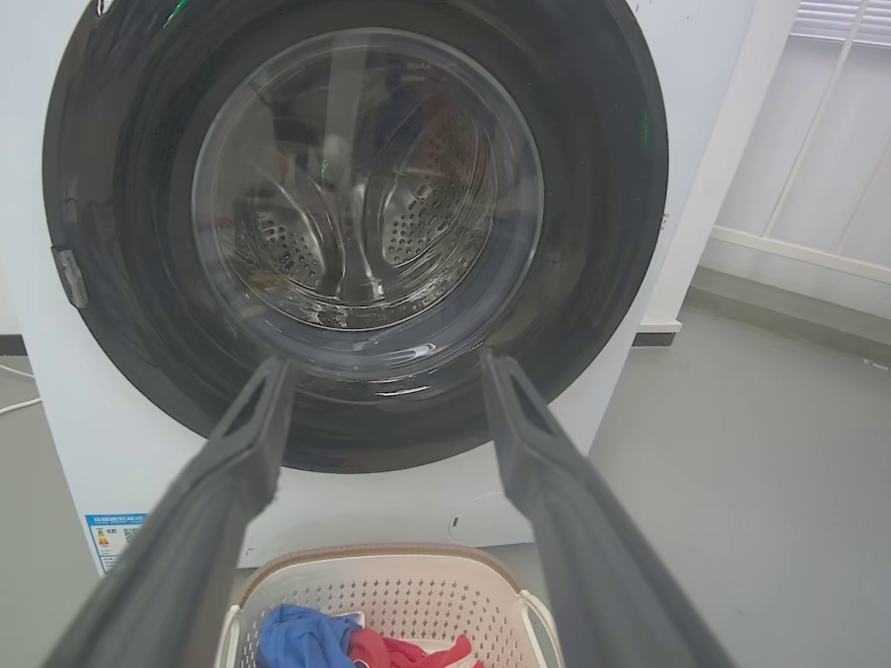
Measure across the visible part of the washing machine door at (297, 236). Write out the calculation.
Actual size ≈ 48.5 cm
Opposite edges: (50, 236), (653, 236)
Size in pixels = 653 - 50 = 603 px
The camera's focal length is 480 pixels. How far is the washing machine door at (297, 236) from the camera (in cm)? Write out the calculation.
Distance from the camera = focal length × actual size / size in pixels = 480 × 48.5 / 603 = 38.6 cm
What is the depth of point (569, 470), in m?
0.072
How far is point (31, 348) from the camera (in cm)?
42.2
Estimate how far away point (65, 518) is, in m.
0.691
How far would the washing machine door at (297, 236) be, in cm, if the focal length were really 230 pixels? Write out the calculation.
Distance from the camera = focal length × actual size / size in pixels = 230 × 48.5 / 603 = 18.5 cm
